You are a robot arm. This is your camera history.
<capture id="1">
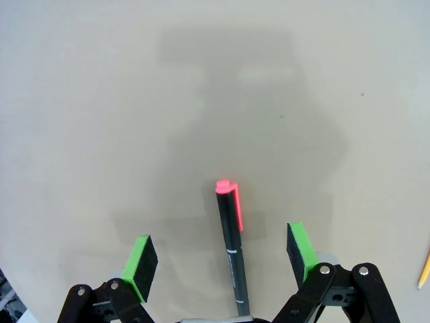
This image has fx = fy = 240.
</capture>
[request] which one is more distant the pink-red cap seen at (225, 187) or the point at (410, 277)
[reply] That would be the point at (410, 277).
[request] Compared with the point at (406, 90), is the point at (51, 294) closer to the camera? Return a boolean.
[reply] false
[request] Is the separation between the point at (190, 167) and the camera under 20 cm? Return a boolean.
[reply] true
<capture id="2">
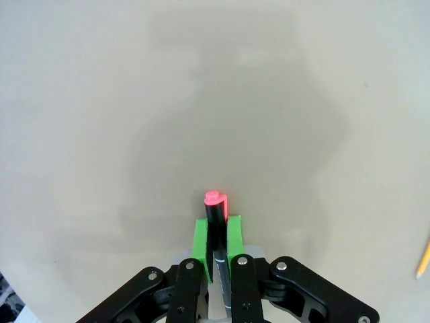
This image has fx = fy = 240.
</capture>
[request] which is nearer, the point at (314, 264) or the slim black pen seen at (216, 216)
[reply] The slim black pen seen at (216, 216) is nearer the lens.
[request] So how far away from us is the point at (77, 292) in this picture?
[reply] About 20.4 cm from the camera.
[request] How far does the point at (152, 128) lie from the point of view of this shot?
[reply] Roughly 14.0 cm.
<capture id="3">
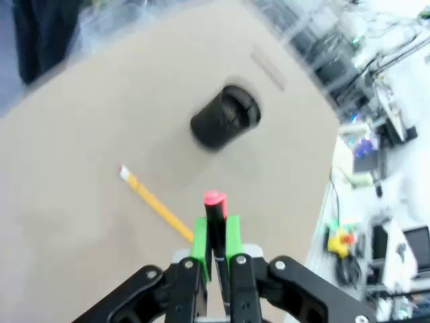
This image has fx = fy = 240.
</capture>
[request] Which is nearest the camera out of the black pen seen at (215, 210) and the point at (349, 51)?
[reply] the black pen seen at (215, 210)
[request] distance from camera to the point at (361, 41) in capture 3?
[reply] Depth: 221.5 cm.
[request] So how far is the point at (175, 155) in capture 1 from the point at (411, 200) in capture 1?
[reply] It's about 18.8 cm.
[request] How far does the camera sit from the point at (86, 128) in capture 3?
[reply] Roughly 32.8 cm from the viewpoint.
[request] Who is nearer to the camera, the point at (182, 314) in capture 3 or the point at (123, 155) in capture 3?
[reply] Should be the point at (182, 314) in capture 3.
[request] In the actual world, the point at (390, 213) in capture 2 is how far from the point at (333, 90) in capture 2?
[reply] Looks like 11.0 cm.
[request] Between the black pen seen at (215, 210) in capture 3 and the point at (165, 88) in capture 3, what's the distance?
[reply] ~34.7 cm
